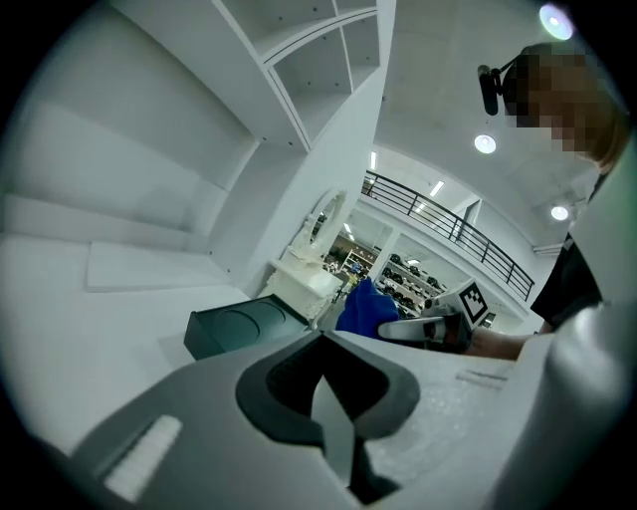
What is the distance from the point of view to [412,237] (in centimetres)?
327.7

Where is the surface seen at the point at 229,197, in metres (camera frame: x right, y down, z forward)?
(-0.349, -0.229, 0.506)

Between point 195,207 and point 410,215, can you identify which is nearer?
point 195,207

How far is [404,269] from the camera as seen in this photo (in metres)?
3.394

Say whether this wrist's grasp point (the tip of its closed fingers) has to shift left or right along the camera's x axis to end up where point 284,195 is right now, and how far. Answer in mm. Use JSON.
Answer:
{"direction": "left", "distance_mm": 120}

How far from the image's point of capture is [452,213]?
3.304 m

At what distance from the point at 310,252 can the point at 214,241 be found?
0.945m

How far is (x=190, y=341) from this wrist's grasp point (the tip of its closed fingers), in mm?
252

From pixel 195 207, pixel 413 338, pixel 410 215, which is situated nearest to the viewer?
pixel 413 338

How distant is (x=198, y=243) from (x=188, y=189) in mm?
201

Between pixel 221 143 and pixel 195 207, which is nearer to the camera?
pixel 221 143

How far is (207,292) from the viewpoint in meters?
0.360

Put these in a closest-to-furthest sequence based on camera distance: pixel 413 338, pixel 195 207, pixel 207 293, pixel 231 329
pixel 413 338 → pixel 231 329 → pixel 207 293 → pixel 195 207

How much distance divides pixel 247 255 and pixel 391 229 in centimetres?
377.0

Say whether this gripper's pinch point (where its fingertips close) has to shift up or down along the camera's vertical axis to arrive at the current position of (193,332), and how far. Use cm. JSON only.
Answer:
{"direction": "down", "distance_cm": 6.7}

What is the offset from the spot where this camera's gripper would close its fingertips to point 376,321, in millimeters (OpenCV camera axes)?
(76, 42, 94)

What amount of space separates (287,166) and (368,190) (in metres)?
3.731

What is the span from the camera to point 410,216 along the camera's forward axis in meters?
3.317

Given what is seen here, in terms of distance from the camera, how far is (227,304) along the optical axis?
374mm

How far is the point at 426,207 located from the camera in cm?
349.9

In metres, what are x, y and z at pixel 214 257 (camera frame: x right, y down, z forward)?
(-0.401, 0.002, 0.503)

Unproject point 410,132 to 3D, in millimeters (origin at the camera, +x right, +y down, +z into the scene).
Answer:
(2391, -3278, 2930)

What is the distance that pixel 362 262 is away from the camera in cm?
476.6

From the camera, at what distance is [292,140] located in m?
0.390

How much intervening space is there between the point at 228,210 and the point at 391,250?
3526 mm

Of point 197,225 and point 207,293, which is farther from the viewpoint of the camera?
point 197,225

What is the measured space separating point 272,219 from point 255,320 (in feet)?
0.998
